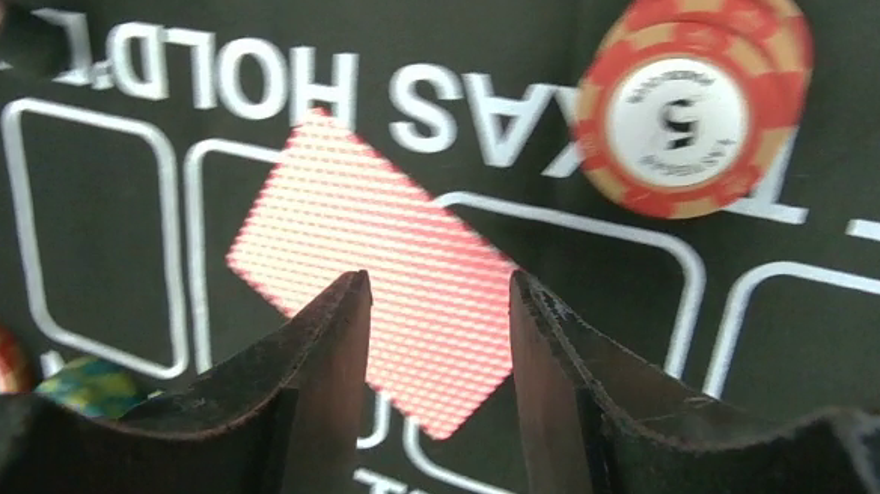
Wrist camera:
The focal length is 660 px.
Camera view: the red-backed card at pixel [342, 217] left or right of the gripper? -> Left.
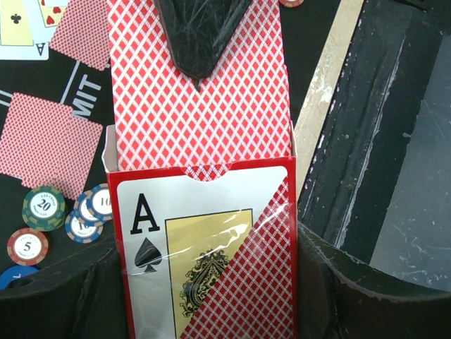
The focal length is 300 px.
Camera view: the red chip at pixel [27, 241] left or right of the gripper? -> Left.
